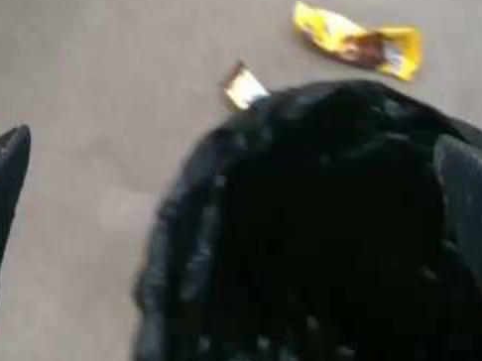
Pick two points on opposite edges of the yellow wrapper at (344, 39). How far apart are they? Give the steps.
Real size ≈ 18.3 cm
Edge pixels: (293, 27), (422, 57)
Size in the image = √((422 - 293)² + (57 - 27)²) = 132 px
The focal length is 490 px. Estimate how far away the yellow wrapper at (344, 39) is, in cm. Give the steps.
Depth = focal length · real size / size in the image = 490 · 18.3 / 132 = 67.9 cm
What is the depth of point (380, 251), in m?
0.375
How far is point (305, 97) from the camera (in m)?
0.316
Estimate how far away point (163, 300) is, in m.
0.244
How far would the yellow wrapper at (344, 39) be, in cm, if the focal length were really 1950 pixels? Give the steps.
Depth = focal length · real size / size in the image = 1950 · 18.3 / 132 = 270.3 cm
